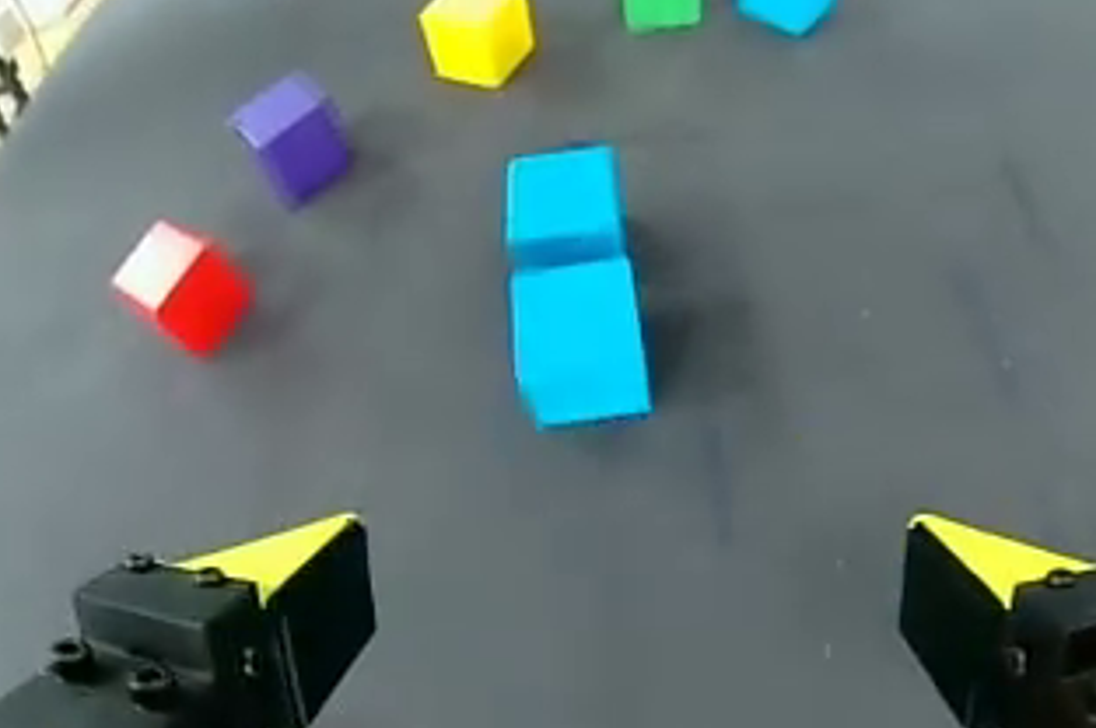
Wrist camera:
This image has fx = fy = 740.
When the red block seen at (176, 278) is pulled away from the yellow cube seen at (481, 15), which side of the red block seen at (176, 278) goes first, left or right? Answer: left
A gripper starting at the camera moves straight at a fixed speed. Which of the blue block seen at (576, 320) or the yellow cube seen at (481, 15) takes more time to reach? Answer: the yellow cube
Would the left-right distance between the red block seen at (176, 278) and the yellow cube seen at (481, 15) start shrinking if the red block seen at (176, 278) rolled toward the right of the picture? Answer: yes
